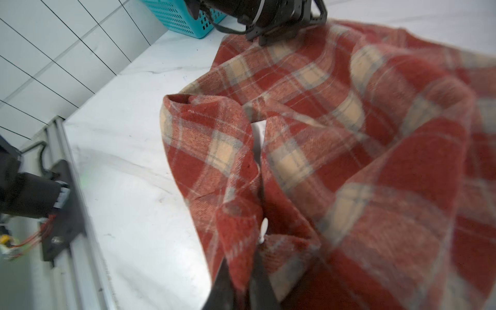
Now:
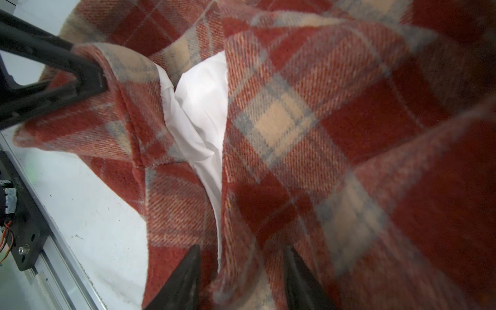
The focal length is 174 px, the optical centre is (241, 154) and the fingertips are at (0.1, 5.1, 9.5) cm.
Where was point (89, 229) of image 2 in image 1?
[123, 229]
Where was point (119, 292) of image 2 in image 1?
[134, 287]
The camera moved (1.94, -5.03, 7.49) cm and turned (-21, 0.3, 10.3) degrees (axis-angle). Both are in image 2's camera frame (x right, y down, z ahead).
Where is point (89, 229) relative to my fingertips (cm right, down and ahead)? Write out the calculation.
Same point in image 1: (123, 229)
Lens distortion: small
With the camera's turn undone = (123, 229) rotated by (21, -0.3, -10.3) degrees = (142, 179)
Parallax in x = 142 - 89 = 53 px
Pixels from centre = 142 - 241 = -99 px
Depth = (focal length × move right - pixels from centre × move ahead) / parallax = (174 × 1.94 - (-99) × 7.49) / 53 = (337.56 - (-741.51)) / 53 = 1079.07 / 53 = 20.4 cm
Right of the camera ≈ -17.9 cm
Down from the camera ≈ 8.2 cm
Offset = (right, down, depth) - fingertips = (-17.9, 8.2, 20.4) - (0.1, 5.1, 9.5) = (-18.0, 3.1, 10.9) cm
Would closing now pinch that exact spot? no
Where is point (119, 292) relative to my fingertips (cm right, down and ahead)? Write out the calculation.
Same point in image 1: (134, 287)
Lens distortion: small
With the camera's turn undone = (134, 287) rotated by (21, -0.3, -10.3) degrees = (168, 219)
Parallax in y = 219 - 292 = -73 px
Pixels from centre = 219 - 154 = 65 px
Depth = (focal length × move down - pixels from centre × move ahead) / parallax = (174 × (-5.03) - 65 × 7.49) / (-73) = (-875.22 - 486.85) / (-73) = -1362.07 / (-73) = 18.7 cm
Right of the camera ≈ -13.2 cm
Down from the camera ≈ 13.9 cm
Offset = (right, down, depth) - fingertips = (-13.2, 13.9, 18.7) - (0.1, 5.1, 9.5) = (-13.3, 8.8, 9.2) cm
Would closing now pinch that exact spot? no
